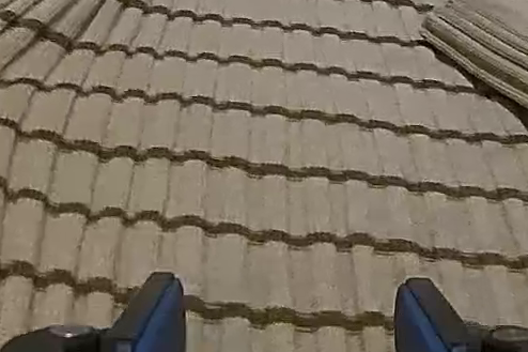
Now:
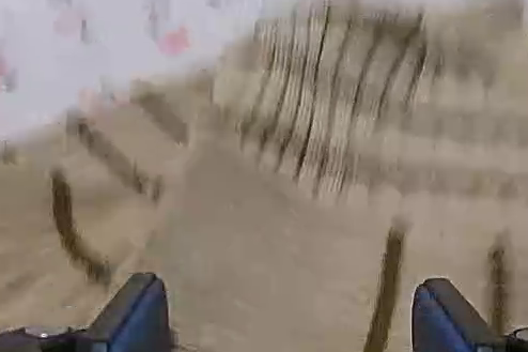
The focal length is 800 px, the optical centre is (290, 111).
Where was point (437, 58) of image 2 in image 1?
out of view
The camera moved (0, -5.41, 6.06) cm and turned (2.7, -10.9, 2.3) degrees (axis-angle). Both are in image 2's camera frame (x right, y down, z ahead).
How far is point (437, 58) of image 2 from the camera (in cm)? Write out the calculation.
In image 1: out of view, so can't triangulate
Depth by eye ≈ 27.4 cm
